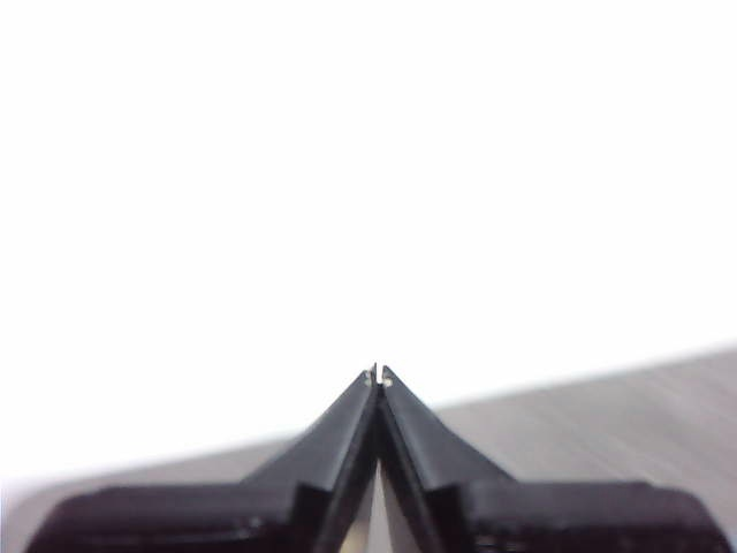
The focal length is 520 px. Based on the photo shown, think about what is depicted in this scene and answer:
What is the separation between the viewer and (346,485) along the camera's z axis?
85 millimetres

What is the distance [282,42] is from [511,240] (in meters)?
0.440

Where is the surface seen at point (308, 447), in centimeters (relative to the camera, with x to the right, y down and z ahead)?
(-1.2, 2.9, 9.0)

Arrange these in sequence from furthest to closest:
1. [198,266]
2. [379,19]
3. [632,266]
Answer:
[632,266], [198,266], [379,19]

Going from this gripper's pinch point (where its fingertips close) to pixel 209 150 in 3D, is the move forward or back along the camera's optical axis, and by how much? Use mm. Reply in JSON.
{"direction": "forward", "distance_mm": 532}

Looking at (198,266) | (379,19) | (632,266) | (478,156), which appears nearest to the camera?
(379,19)

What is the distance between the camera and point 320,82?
0.670 m

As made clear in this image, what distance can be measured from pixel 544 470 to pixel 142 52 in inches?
28.45

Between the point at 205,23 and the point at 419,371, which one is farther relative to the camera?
the point at 419,371

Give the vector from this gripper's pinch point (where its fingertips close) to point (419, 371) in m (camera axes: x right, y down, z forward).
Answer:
(0.071, 0.129, 0.731)

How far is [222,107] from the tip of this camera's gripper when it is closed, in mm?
601

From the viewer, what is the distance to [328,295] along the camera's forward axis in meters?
0.776

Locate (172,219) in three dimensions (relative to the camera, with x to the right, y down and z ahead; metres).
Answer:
(-0.267, -0.075, 0.684)

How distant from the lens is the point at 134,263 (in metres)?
0.691

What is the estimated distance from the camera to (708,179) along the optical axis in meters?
0.884

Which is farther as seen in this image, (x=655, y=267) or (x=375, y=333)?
(x=655, y=267)

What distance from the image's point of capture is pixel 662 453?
0.718 metres

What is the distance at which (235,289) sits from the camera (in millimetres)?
737

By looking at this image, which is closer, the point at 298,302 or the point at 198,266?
the point at 198,266

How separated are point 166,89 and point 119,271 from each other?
241 mm

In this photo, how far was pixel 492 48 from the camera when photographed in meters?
0.715

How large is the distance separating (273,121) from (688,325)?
2.749ft

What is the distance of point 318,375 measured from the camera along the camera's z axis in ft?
2.675

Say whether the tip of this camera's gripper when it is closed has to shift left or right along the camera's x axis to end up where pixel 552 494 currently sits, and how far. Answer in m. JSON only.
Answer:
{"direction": "right", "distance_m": 0.019}

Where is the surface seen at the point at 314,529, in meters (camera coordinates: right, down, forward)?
(-0.008, 0.031, 0.064)

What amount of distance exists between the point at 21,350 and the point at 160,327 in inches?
6.91

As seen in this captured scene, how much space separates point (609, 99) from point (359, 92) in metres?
0.383
